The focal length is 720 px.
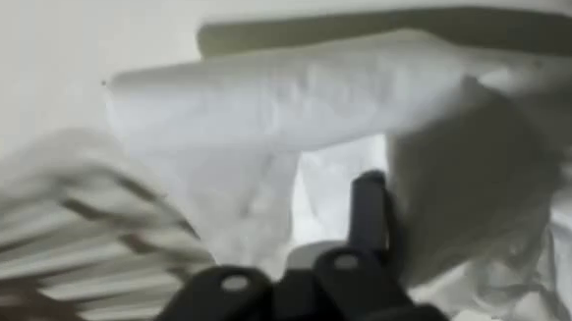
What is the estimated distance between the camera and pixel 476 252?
16.5 cm

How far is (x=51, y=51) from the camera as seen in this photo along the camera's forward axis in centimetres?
16.0

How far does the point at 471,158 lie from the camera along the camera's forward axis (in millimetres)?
147

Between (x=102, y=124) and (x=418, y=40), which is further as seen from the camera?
(x=102, y=124)

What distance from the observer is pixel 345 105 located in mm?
141

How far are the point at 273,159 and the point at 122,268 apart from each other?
89mm

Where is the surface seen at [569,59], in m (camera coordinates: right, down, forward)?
(0.055, -0.020, 0.134)

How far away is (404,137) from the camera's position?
0.143 m

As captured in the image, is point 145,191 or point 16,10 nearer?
point 16,10

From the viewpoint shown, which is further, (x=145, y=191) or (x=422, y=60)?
(x=145, y=191)

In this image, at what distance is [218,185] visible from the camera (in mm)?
169

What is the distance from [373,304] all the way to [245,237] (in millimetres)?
83

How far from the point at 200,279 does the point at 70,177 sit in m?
0.087

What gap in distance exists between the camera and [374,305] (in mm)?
107

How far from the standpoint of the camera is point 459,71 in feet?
0.435

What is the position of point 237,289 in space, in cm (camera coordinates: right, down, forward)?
(-0.7, 2.0, 11.6)

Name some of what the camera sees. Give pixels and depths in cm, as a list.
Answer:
- tissue (286, 102): 14.2 cm

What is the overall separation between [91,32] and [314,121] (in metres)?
0.050
